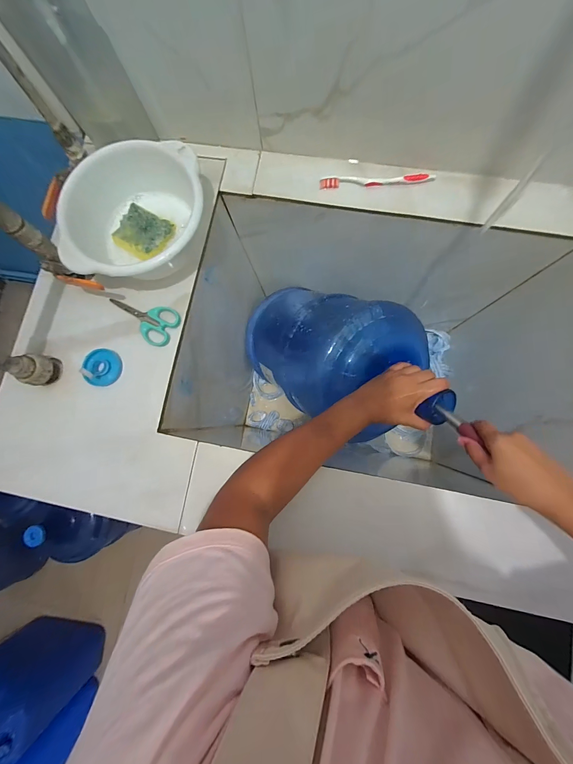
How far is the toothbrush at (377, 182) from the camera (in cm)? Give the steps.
Edges: (319, 184), (435, 178)
Real size across the line of sight ≈ 18.8 cm
Size in the image = sqrt((435 - 319)^2 + (184 - 178)^2) = 116 px
Focal length ≈ 300 px
Depth = focal length * real size / size in the image = 300 * 18.8 / 116 = 48.6 cm
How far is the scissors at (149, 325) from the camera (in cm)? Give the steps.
Edges: (111, 302), (179, 314)
Real size across the line of sight ≈ 10.9 cm
Size in the image = sqrt((179 - 111)^2 + (314 - 302)^2) = 69 px
Depth = focal length * real size / size in the image = 300 * 10.9 / 69 = 47.4 cm
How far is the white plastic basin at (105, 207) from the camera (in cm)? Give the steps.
Edges: (56, 210), (203, 210)
Real size across the line of sight ≈ 22.4 cm
Size in the image = 203 - 56 = 147 px
Depth = focal length * real size / size in the image = 300 * 22.4 / 147 = 45.7 cm
